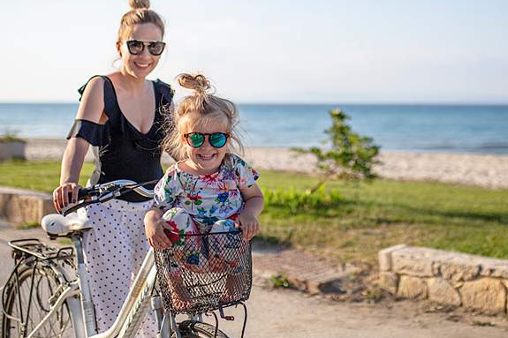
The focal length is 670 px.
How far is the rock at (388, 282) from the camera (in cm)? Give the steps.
Edges: (390, 271), (390, 293)
True size: about 18.6 cm
Apparent size = 293 - 271 = 22 px
Distance = focal length * true size / apparent size = 670 * 18.6 / 22 = 566.5 cm
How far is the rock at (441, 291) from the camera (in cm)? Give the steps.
Edges: (427, 294), (459, 294)
True size: about 25.8 cm
Apparent size = 459 - 427 = 32 px
Distance = focal length * true size / apparent size = 670 * 25.8 / 32 = 540.2 cm
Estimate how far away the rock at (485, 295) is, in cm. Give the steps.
Edges: (460, 295), (506, 295)
True size: about 35.8 cm
Apparent size = 506 - 460 = 46 px
Distance = focal length * true size / apparent size = 670 * 35.8 / 46 = 521.4 cm
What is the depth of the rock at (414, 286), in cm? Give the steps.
Edges: (396, 290), (427, 290)
True size: about 26.0 cm
Apparent size = 427 - 396 = 31 px
Distance = focal length * true size / apparent size = 670 * 26.0 / 31 = 561.9 cm
